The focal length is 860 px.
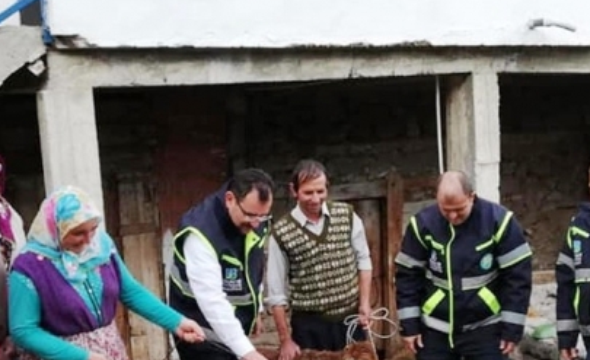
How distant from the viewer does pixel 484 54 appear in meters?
6.46

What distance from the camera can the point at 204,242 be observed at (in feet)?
12.9

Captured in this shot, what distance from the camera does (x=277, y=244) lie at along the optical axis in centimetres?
486

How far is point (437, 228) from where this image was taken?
445 centimetres

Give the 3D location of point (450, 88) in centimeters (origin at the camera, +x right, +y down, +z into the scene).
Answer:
(120, -70, 670)

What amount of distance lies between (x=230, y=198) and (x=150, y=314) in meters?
0.64

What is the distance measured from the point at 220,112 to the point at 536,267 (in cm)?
369

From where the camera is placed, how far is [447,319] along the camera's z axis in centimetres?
448

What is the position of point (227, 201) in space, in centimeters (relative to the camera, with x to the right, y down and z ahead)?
(-31, 10, 399)

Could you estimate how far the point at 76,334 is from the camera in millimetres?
3411

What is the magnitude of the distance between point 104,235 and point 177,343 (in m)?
0.77

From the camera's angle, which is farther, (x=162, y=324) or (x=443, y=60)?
(x=443, y=60)

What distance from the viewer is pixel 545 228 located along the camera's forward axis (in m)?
8.92

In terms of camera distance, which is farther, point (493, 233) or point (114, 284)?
point (493, 233)

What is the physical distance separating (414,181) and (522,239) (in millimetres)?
4009

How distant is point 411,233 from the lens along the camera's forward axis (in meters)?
4.57

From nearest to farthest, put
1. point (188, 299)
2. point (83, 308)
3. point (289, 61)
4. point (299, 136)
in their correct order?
1. point (83, 308)
2. point (188, 299)
3. point (289, 61)
4. point (299, 136)

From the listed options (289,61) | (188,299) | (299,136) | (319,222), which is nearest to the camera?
(188,299)

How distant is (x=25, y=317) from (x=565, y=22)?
476 cm

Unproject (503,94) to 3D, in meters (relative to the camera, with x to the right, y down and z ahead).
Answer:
(2.08, -0.85, 8.68)

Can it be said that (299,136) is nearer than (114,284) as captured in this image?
No

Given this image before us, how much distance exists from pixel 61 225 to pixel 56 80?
2.06 metres

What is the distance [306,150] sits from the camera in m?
8.03
